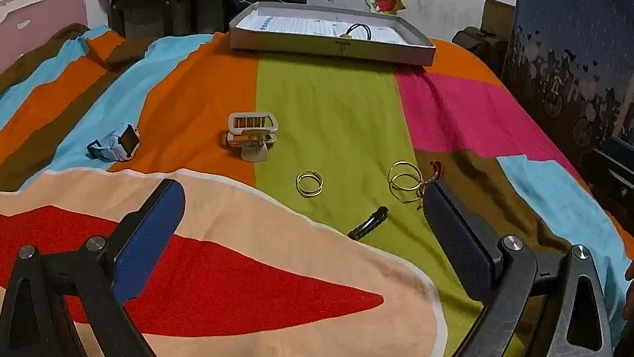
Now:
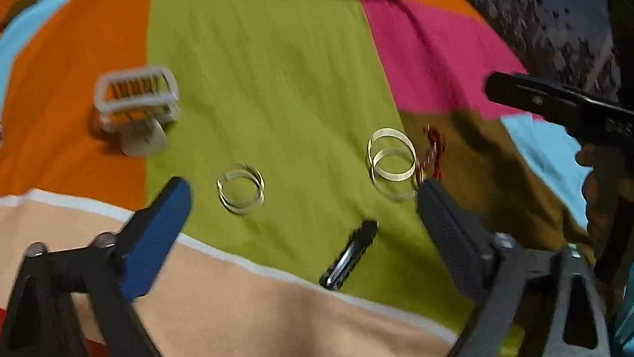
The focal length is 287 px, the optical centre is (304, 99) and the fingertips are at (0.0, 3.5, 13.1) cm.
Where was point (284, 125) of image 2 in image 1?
[338, 153]
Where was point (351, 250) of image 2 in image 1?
[370, 222]
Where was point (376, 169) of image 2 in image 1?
[393, 183]
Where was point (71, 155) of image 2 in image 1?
[205, 155]
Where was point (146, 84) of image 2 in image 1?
[258, 121]
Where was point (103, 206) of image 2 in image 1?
[232, 181]
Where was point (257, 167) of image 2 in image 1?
[319, 173]
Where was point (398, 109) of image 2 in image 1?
[414, 148]
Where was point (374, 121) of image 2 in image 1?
[396, 155]
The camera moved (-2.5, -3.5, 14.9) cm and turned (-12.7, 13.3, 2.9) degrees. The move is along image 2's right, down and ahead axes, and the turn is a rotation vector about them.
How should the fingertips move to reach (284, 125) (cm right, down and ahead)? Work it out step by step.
Match in image 1: (338, 153)
Lens distortion: small
Corrected for the turn = (338, 153) rotated by (12.7, -13.3, -2.9) degrees = (272, 88)
Parallax in y = 88 - 125 = -37 px
Pixels from centre = 88 - 99 = -11 px
Depth = (focal length * move down - pixels from centre * move ahead) / parallax = (287 * (-3.5) - (-11) * 14.9) / (-37) = (-1004.5 - (-163.9)) / (-37) = -840.6 / (-37) = 22.7 cm
Right of the camera = (x - centre x) * depth / focal length = (284 - 304) * 22.7 / 287 = -1.6 cm
Down from the camera = (y - centre y) * depth / focal length = (125 - 99) * 22.7 / 287 = 2.1 cm
From the fingertips = (right, down, depth) - fingertips = (-1.6, 2.1, 22.7) - (0.0, 3.5, 13.1) = (-1.6, -1.4, 9.6) cm
Would closing now pinch that exact spot? no
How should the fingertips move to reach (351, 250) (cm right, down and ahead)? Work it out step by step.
Match in image 1: (370, 222)
Lens distortion: noticeable, but triangulation still works here
Corrected for the turn = (370, 222) rotated by (12.7, -13.3, -2.9) degrees = (304, 148)
Parallax in y = 148 - 250 = -102 px
Pixels from centre = 148 - 99 = 49 px
Depth = (focal length * move down - pixels from centre * move ahead) / parallax = (287 * (-3.5) - 49 * 14.9) / (-102) = (-1004.5 - 730.1) / (-102) = -1734.6 / (-102) = 17.0 cm
Right of the camera: about 3.1 cm
Down from the camera: about 10.0 cm
From the fingertips = (right, down, depth) - fingertips = (3.1, 10.0, 17.0) - (0.0, 3.5, 13.1) = (3.1, 6.5, 3.9) cm
Would closing now pinch that exact spot? no
